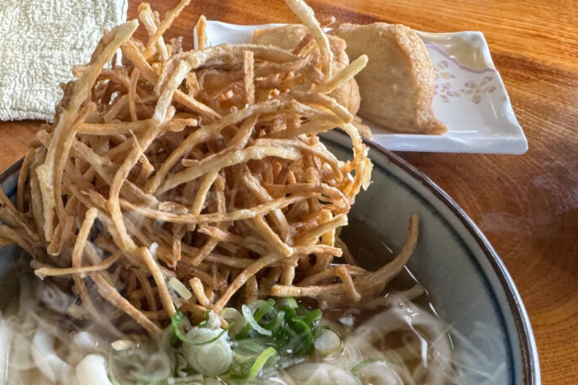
**What size is the white rectangular plate along its longest edge? Give it in centimeters. Round it. Answer in a sentence.**
In real life, the white rectangular plate is about 15 centimetres long.

**What depth does the camera see the white rectangular plate at? Give it in centimeters. Round it. Answer in a sentence.**
From the look of it, the white rectangular plate is 39 centimetres from the camera.

**Distance between the fried tofu pouch at pixel (393, 77) and the white rectangular plate at pixel (451, 101) please
Give it in centimeters. Round it. Answer in a sentence.**
The distance separating the fried tofu pouch at pixel (393, 77) and the white rectangular plate at pixel (451, 101) is roughly 4 centimetres.

